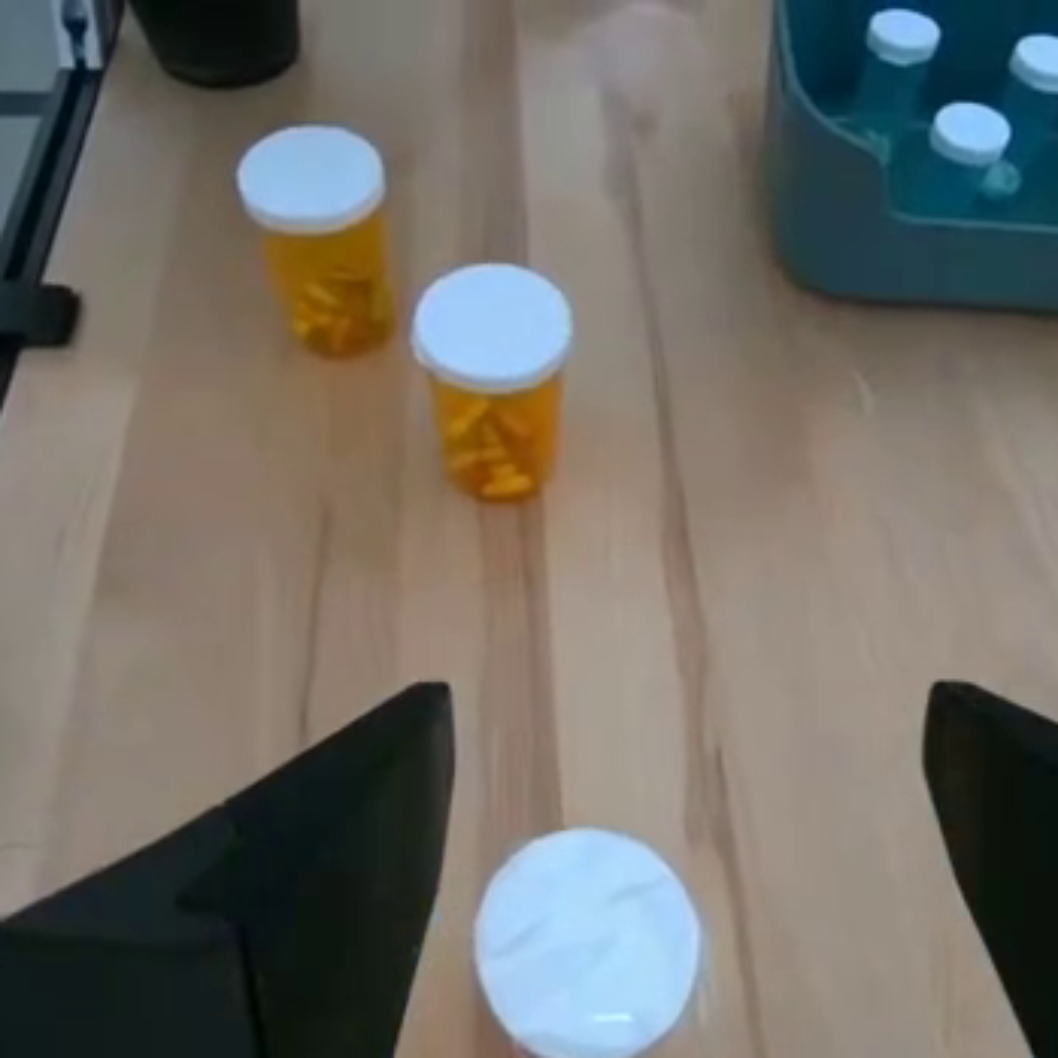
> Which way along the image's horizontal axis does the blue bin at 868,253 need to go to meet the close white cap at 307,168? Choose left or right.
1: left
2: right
1
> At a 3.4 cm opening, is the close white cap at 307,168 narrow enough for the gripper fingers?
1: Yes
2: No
2
